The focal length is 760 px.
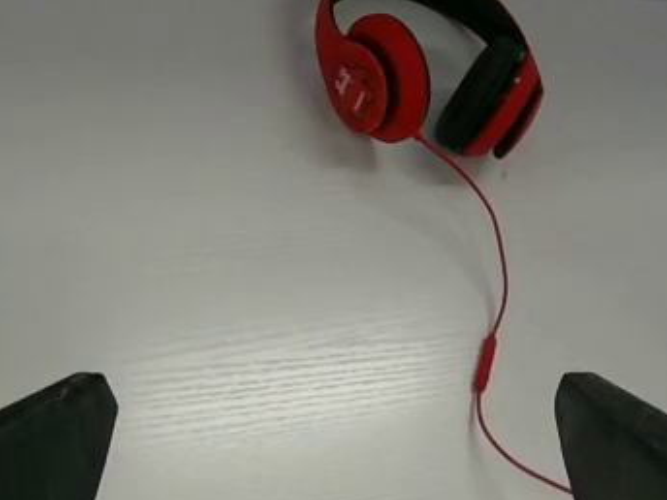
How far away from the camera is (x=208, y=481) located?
421 millimetres

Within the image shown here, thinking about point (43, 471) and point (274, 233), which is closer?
point (43, 471)

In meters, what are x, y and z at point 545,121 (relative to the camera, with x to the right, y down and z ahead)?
(0.177, -0.107, 0.633)

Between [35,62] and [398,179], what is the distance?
0.831 feet

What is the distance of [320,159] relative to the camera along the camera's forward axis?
54.0cm

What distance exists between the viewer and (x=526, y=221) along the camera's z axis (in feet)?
1.904

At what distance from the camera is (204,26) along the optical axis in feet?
1.822

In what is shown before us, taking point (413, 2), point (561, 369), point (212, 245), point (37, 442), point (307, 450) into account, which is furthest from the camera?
point (413, 2)

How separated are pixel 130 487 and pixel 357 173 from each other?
263 mm

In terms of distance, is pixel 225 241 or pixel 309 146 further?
pixel 309 146

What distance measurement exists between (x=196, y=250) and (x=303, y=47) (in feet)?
0.628

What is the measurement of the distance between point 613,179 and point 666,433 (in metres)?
0.569

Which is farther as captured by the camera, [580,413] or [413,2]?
[413,2]

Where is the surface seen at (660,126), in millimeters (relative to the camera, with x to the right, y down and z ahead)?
(295, -111, 681)

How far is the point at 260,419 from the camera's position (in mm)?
446

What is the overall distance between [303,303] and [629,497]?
15.16 inches

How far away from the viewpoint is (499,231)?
22.32 inches

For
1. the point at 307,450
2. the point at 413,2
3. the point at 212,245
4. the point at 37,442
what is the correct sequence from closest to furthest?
the point at 37,442, the point at 307,450, the point at 212,245, the point at 413,2

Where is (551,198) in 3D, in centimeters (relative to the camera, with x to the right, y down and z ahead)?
(17.3, -4.0, 59.9)

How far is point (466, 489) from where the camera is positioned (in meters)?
0.470

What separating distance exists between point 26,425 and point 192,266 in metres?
0.361

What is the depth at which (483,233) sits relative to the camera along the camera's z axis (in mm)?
561

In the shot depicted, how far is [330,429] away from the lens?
1.501 feet
